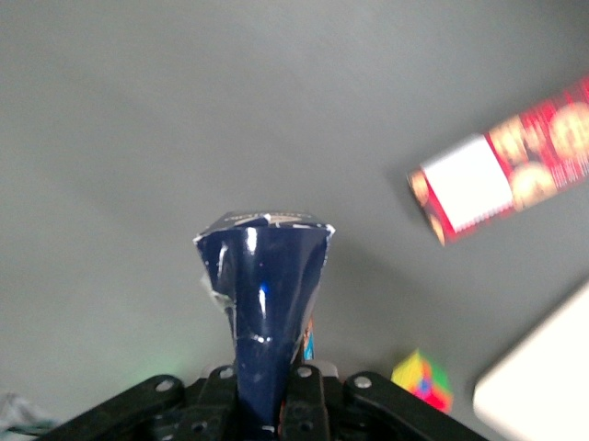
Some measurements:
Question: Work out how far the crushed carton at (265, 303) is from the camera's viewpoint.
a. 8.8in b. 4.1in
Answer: b

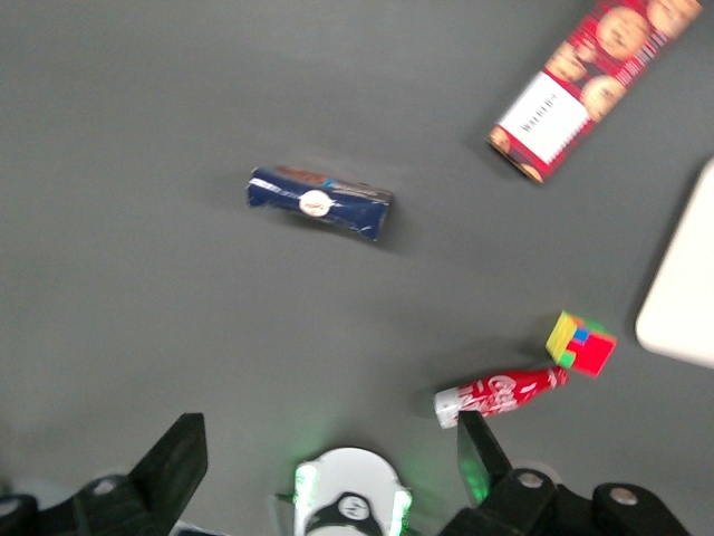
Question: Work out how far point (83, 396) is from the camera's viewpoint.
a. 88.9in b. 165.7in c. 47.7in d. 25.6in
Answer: d

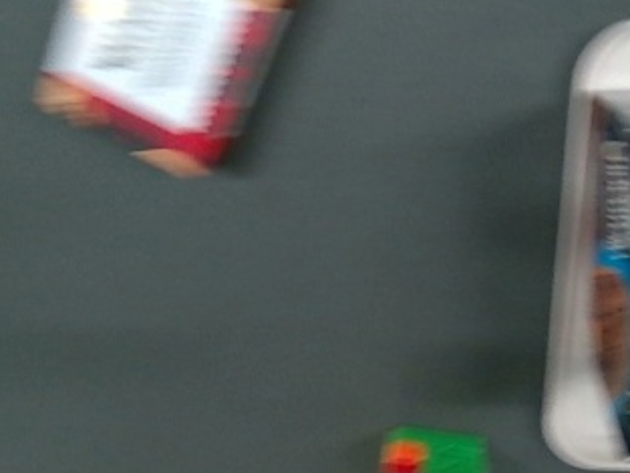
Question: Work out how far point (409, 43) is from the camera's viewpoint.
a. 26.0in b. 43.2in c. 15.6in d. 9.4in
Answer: c

